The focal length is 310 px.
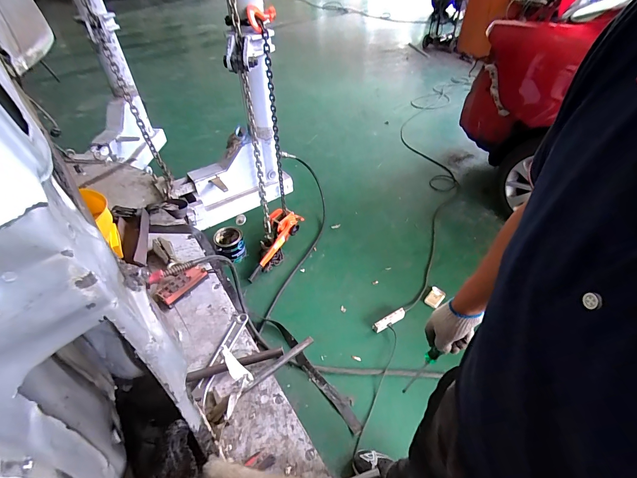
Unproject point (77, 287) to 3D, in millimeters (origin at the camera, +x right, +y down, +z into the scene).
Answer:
(-140, 28, 182)

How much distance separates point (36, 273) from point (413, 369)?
4.653 ft

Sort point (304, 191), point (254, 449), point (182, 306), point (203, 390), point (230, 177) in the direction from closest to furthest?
point (254, 449) → point (203, 390) → point (182, 306) → point (230, 177) → point (304, 191)

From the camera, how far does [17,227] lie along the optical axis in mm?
144

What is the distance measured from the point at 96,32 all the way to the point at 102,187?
2.607ft

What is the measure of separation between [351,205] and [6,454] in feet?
6.675

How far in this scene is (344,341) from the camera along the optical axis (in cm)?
144.7

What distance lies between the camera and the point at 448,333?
0.638 metres

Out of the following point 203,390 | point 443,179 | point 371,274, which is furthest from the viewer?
point 443,179

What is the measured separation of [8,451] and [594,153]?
1.332 ft

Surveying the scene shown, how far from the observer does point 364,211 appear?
6.822 ft

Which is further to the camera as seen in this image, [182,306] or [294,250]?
[294,250]

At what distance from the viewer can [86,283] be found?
0.602 feet

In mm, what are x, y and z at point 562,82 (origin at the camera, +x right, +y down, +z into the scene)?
(1524, -974, 1951)

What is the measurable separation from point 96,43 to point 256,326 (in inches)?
64.28

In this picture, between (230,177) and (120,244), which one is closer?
(120,244)

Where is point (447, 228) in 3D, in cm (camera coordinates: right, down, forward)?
(83.2, -6.7, 200.8)

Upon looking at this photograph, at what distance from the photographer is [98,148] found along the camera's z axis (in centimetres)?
169.7

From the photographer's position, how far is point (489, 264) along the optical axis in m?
0.546

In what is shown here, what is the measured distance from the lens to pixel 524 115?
70.83 inches

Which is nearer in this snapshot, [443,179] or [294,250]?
[294,250]

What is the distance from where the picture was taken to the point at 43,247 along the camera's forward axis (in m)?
0.157

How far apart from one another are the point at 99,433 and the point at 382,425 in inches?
45.78
